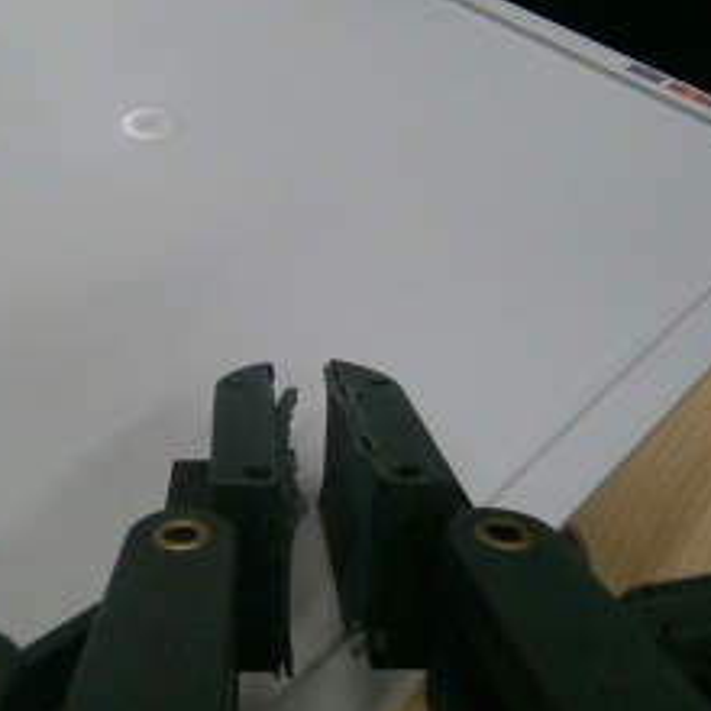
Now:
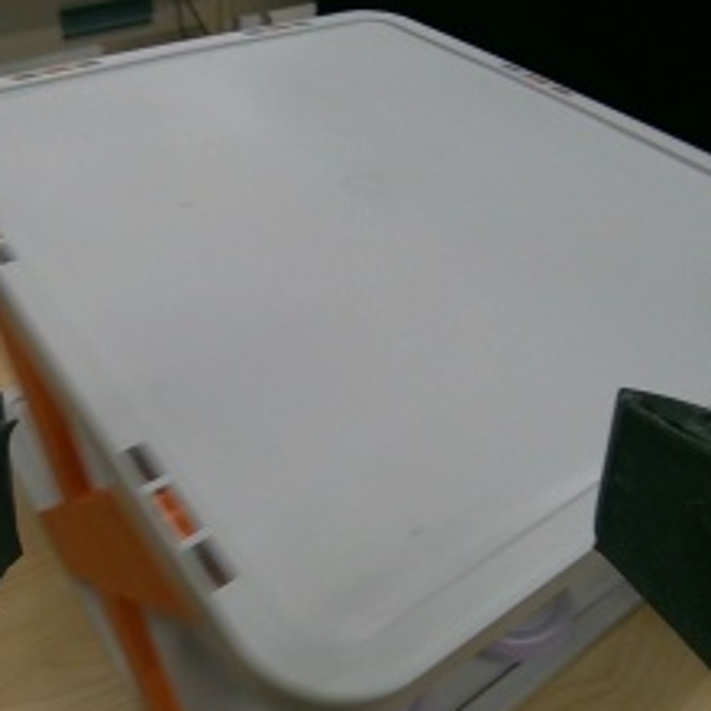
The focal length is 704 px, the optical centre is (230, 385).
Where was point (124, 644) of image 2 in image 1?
out of view
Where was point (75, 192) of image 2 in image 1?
out of view
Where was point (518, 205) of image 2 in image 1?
[349, 132]
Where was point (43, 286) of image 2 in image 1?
out of view
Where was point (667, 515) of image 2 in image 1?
on the gripper
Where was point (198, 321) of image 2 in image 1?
out of view
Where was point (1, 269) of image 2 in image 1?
out of view
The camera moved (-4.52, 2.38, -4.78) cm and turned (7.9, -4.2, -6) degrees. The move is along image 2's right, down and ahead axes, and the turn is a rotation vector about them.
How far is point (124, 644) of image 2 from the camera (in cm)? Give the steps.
In image 1: out of view, so can't triangulate
Depth ≈ 22.5 cm
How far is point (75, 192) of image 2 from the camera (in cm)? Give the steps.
In image 1: out of view, so can't triangulate
Depth ≈ 21.8 cm
